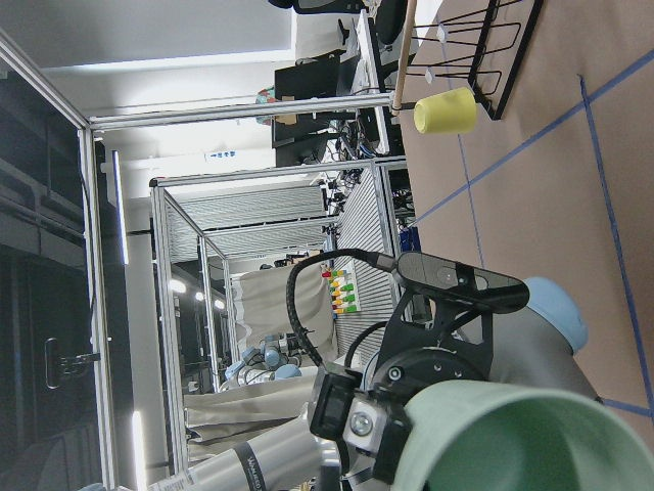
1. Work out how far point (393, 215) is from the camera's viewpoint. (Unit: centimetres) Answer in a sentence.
The z-distance from the camera to point (393, 215) is 209.8 cm.
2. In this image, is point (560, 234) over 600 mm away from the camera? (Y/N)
Y.
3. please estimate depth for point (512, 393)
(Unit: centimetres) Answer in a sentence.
The z-distance from the camera to point (512, 393) is 21.3 cm.
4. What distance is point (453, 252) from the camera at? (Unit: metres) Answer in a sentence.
The depth of point (453, 252) is 1.157 m.
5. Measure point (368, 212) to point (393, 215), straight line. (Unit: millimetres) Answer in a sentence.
As the crow flies, point (368, 212) to point (393, 215) is 195 mm.
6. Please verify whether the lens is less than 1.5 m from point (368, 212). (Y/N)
N.
